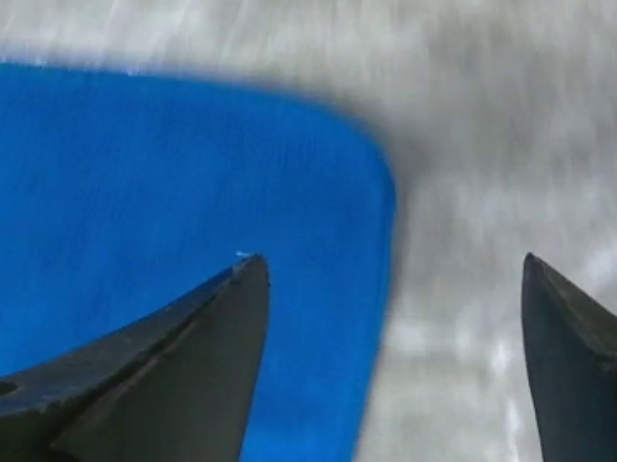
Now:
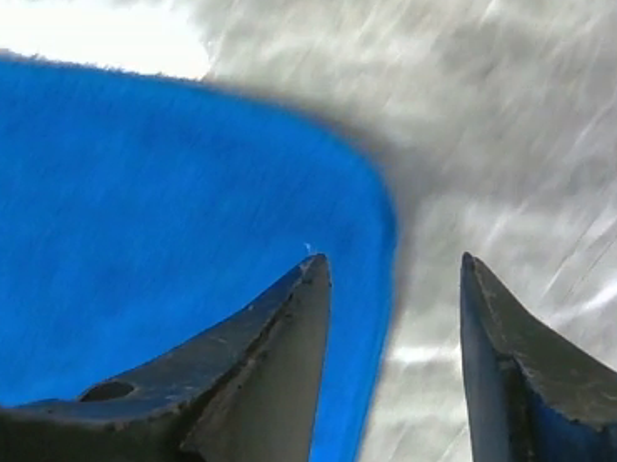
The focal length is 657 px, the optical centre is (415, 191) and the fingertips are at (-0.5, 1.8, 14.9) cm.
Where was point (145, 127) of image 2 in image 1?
[151, 118]
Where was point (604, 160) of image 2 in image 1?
[585, 140]
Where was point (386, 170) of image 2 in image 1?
[385, 153]
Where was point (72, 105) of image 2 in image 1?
[77, 100]
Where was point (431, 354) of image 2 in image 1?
[430, 330]
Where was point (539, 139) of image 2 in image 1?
[523, 121]
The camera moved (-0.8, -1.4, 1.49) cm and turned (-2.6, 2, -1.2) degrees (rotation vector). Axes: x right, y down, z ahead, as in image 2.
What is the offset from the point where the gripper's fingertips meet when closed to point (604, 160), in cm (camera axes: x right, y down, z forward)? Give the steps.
Match in image 1: (585, 140)
Lens distortion: small
Without the rotation = (585, 140) rotated by (2.6, -2, 1.2) degrees = (563, 114)
Shift in y = 114 - 160 = -46 px
Pixels from centre = 114 - 191 = -77 px
Depth = (focal length × move down - pixels from centre × move ahead) / shift = (657 × (-1.4) - (-77) × 1.49) / (-46) = (-919.8 - (-114.73)) / (-46) = -805.07 / (-46) = 17.5 cm
Right of the camera = (x - centre x) × depth / focal length = (604 - 415) × 17.5 / 657 = 5.0 cm
Down from the camera = (y - centre y) × depth / focal length = (160 - 191) × 17.5 / 657 = -0.8 cm
Offset = (right, down, depth) - fingertips = (5.0, -0.8, 17.5) - (-0.5, 1.8, 14.9) = (5.5, -2.6, 2.6) cm
Would closing now pinch that exact spot? no
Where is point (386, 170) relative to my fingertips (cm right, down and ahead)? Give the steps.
Match in image 1: (385, 153)
Lens distortion: small
Without the rotation = (385, 153) rotated by (2.6, -2, 1.2) degrees = (363, 122)
Shift in y = 122 - 170 = -48 px
Pixels from centre = 122 - 191 = -69 px
Depth = (focal length × move down - pixels from centre × move ahead) / shift = (657 × (-1.4) - (-69) × 1.49) / (-48) = (-919.8 - (-102.81)) / (-48) = -816.99 / (-48) = 17.0 cm
Right of the camera = (x - centre x) × depth / focal length = (386 - 415) × 17.0 / 657 = -0.8 cm
Down from the camera = (y - centre y) × depth / focal length = (170 - 191) × 17.0 / 657 = -0.5 cm
Offset = (right, down, depth) - fingertips = (-0.8, -0.5, 17.0) - (-0.5, 1.8, 14.9) = (-0.3, -2.3, 2.1) cm
Would closing now pinch that exact spot? no
